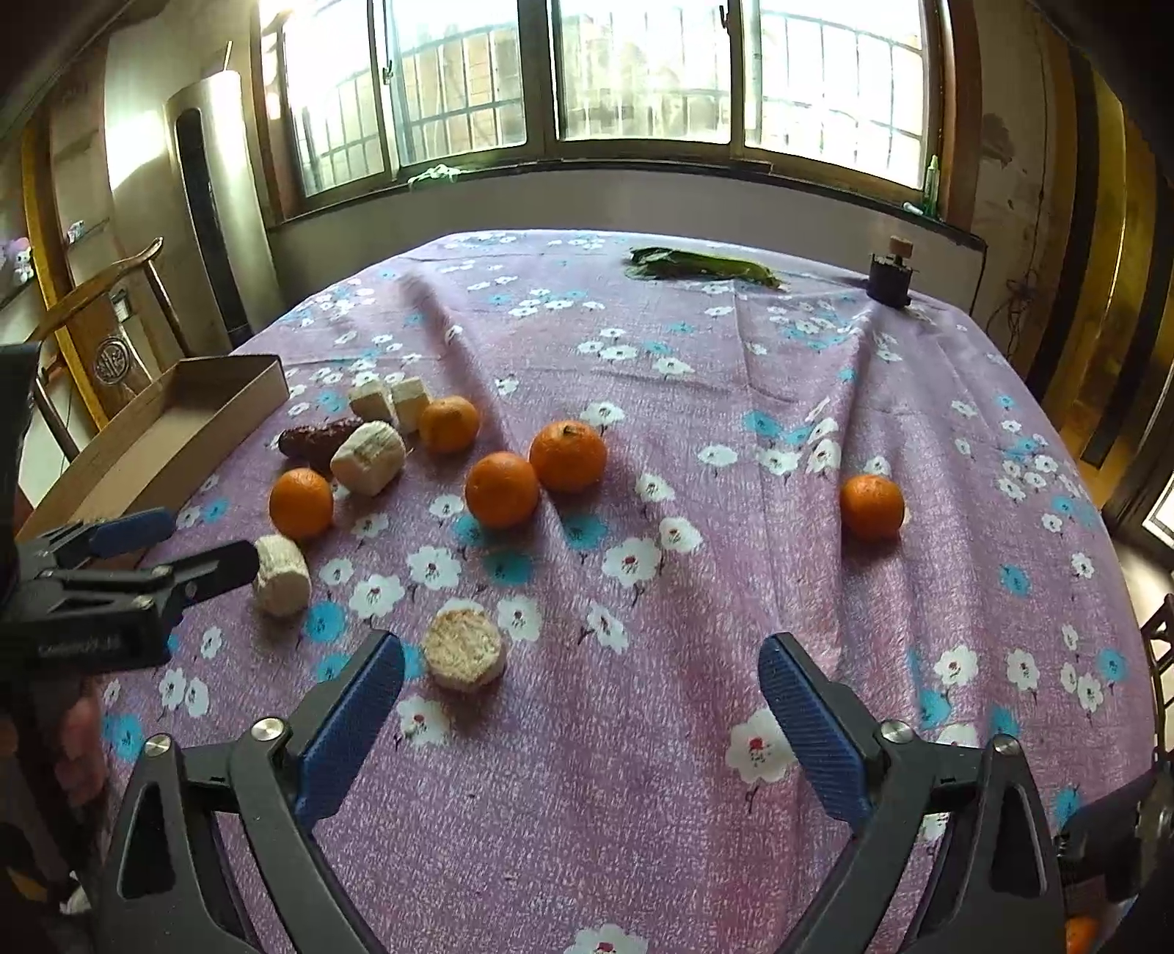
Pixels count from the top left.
**Question:** How wide is the small orange at pixel (503,481), for grasping purposes?
**Answer:** 3.2cm.

**Question:** Camera-to-small orange at pixel (503,481) range?
**Answer:** 18.8cm.

